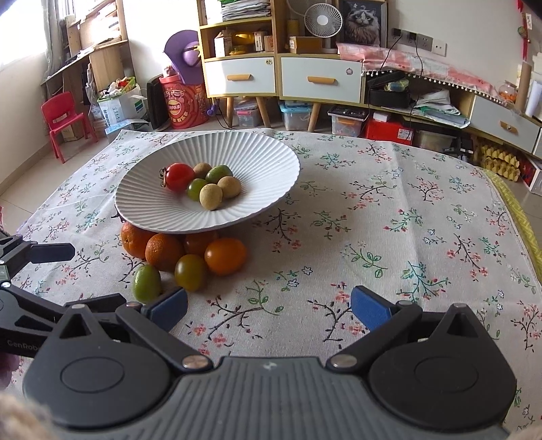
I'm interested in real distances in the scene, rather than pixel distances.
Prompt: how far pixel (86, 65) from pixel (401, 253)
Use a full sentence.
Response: Between pixel (86, 65) and pixel (401, 253), the distance is 2.099 m.

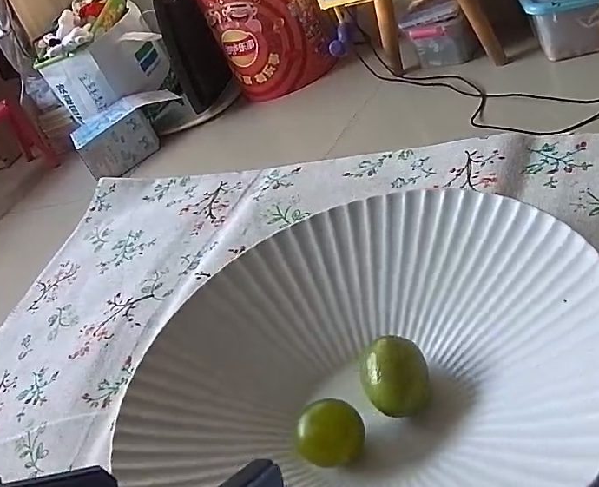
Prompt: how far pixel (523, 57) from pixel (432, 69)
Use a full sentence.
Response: Between pixel (523, 57) and pixel (432, 69), the distance is 0.187 m.

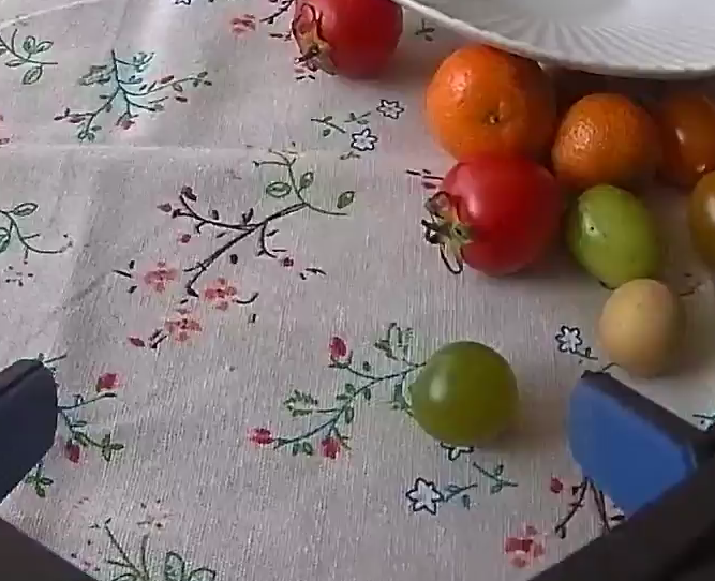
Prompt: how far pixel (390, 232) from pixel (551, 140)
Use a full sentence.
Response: Between pixel (390, 232) and pixel (551, 140), the distance is 0.059 m.

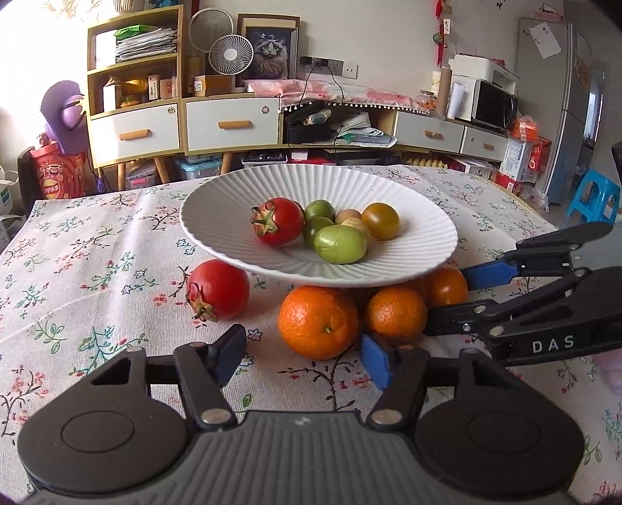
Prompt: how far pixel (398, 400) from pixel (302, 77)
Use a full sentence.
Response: Between pixel (398, 400) and pixel (302, 77), the distance is 1.445 m.

